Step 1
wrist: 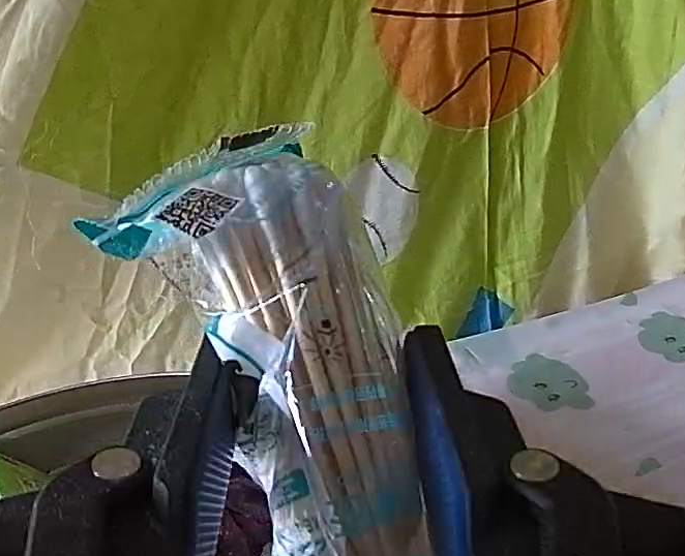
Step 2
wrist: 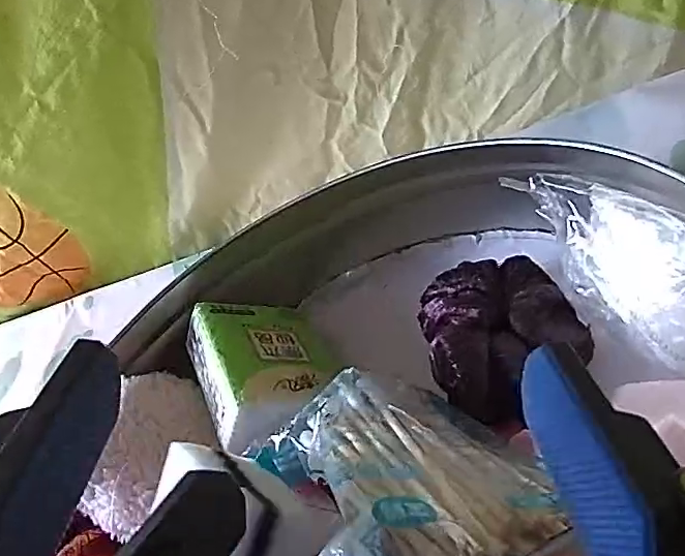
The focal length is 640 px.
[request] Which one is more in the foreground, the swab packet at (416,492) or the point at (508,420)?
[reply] swab packet at (416,492)
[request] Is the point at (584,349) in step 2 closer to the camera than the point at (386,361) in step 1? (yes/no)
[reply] No
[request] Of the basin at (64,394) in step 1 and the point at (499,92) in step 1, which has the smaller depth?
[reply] basin at (64,394) in step 1
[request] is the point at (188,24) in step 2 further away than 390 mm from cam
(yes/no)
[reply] No
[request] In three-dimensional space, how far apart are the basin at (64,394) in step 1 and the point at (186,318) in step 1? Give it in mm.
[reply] 116
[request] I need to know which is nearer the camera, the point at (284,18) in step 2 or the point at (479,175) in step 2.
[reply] point at (479,175) in step 2
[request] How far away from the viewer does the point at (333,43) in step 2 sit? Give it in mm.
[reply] 302
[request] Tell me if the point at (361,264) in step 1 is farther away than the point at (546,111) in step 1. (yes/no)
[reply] No
